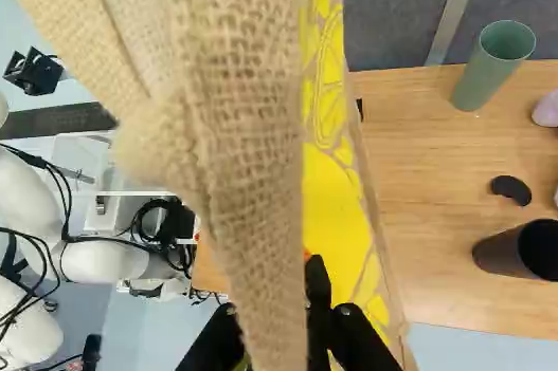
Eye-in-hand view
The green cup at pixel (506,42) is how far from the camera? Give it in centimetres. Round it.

47 centimetres

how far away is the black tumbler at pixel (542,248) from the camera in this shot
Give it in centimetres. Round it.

40 centimetres

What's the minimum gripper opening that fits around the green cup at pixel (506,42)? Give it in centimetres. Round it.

8 centimetres

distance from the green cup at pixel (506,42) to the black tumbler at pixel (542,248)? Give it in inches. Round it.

15 inches

